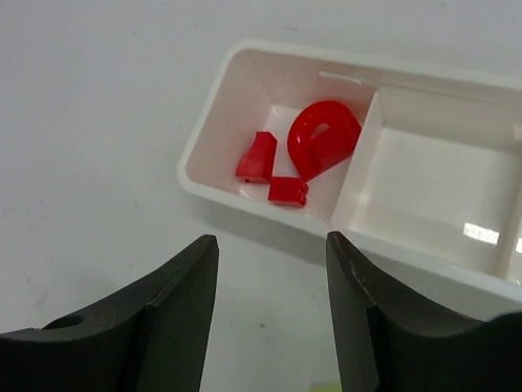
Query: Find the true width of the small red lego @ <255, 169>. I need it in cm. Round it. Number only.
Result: 2
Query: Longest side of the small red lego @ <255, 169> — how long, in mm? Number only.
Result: 34
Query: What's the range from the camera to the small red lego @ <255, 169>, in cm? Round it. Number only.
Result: 27
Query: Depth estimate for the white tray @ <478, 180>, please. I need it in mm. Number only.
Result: 237
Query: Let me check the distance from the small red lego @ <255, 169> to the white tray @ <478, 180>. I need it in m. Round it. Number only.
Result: 0.13
